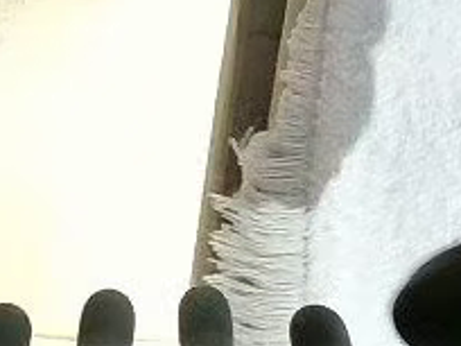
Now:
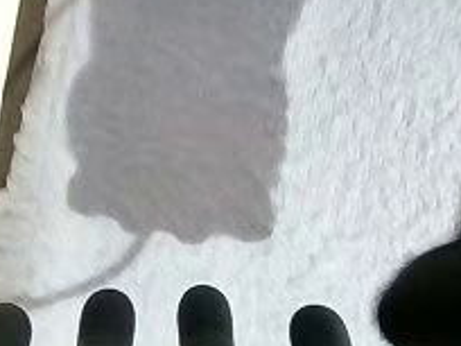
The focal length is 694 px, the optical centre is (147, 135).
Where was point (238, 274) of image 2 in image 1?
out of view
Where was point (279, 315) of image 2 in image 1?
out of view
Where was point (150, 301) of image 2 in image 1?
out of view
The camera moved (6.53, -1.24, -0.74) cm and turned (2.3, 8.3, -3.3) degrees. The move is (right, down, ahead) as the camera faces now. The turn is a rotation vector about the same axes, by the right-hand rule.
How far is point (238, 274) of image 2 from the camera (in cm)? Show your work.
Same point in image 1: out of view, so can't triangulate
Estimated depth ~ 23.3 cm
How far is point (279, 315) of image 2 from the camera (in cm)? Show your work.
Same point in image 1: out of view, so can't triangulate
Estimated depth ~ 22.6 cm
